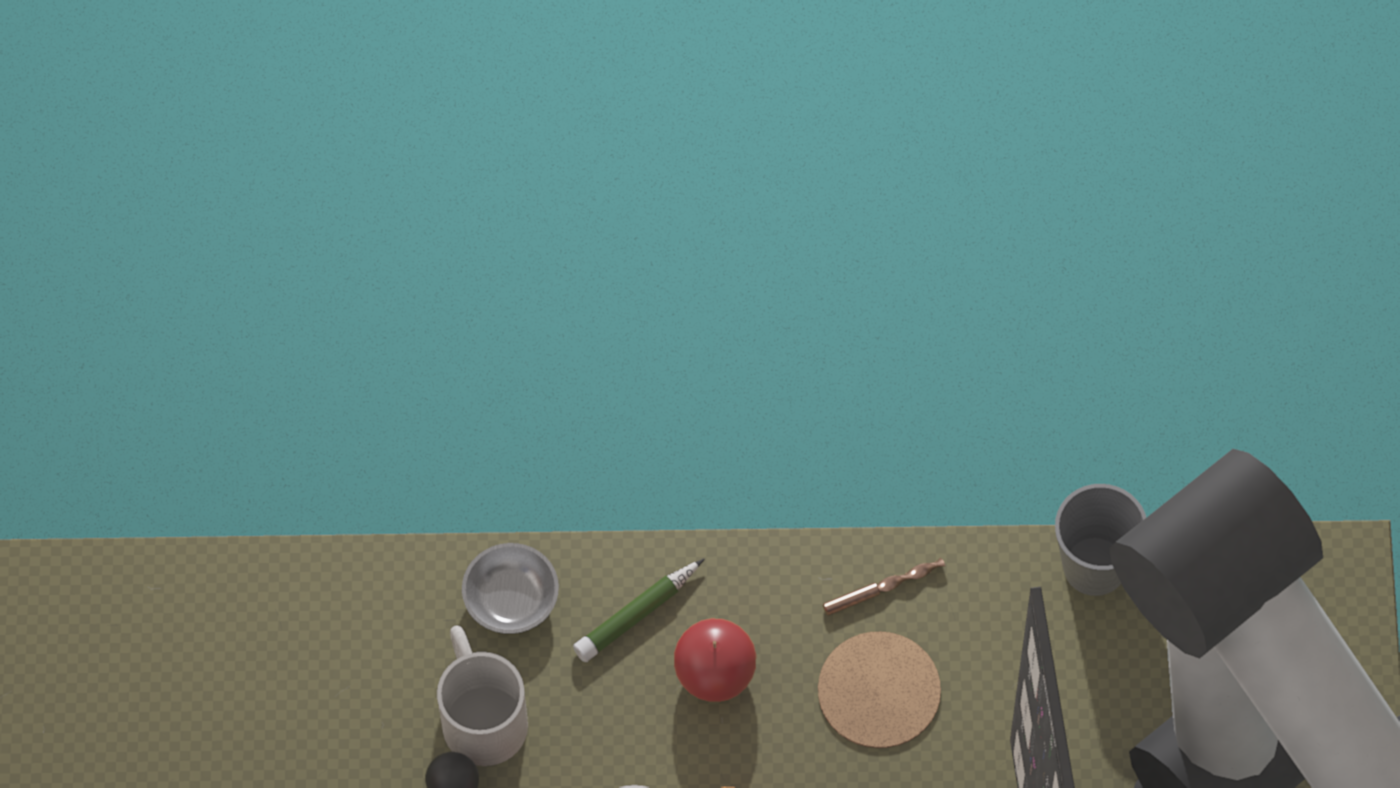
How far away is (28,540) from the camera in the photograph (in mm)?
4151

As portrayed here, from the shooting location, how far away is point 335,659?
4.107 metres

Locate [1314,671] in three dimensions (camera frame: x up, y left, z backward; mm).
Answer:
(-196, -433, -3611)

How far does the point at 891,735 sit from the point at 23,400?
1.213m

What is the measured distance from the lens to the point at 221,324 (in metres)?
4.970

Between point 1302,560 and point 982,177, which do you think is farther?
point 982,177

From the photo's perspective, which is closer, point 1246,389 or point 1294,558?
point 1294,558

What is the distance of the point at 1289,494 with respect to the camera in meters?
3.559

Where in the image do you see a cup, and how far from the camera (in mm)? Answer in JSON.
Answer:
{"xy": [1094, 534], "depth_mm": 4133}

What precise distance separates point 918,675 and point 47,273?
1260mm

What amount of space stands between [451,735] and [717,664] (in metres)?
0.217

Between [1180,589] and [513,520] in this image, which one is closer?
[1180,589]

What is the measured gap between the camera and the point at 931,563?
4123 millimetres

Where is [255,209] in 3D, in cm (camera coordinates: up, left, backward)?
(18.1, 43.6, -501.9)

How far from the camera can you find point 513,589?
162.41 inches

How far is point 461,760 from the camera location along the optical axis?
403.1 cm

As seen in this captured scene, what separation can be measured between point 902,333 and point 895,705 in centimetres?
93.0

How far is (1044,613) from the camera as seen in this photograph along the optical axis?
145.19 inches
